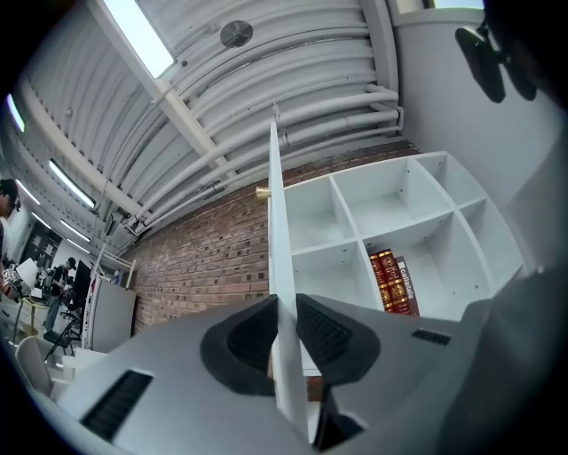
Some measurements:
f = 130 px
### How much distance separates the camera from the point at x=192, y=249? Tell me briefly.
The point at x=192, y=249 is at a depth of 112.5 centimeters.

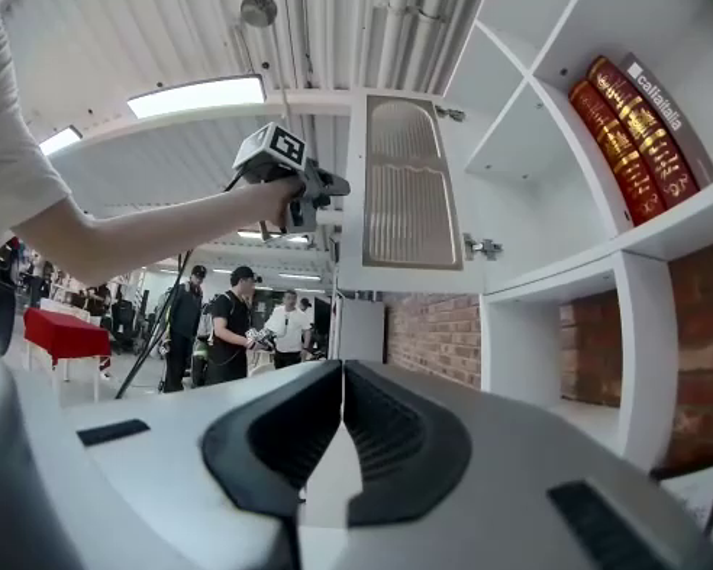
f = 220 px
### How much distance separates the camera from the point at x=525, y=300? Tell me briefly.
The point at x=525, y=300 is at a depth of 39.7 centimeters.

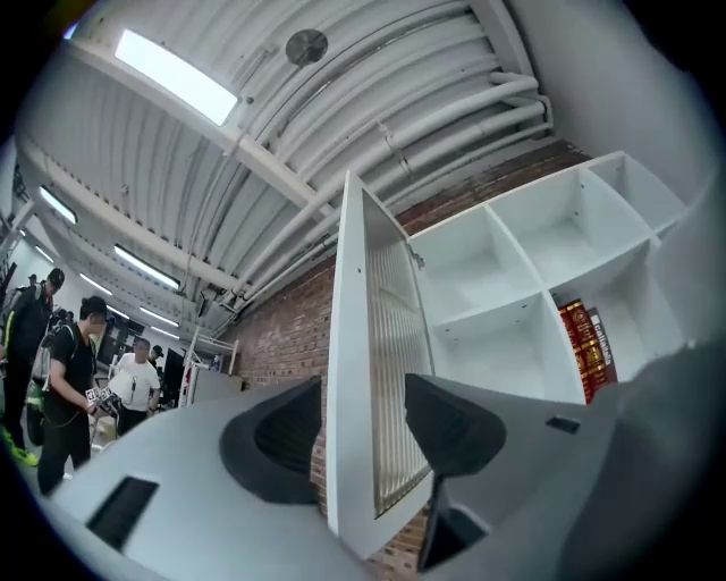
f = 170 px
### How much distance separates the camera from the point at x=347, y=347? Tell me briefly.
The point at x=347, y=347 is at a depth of 15.7 centimeters.

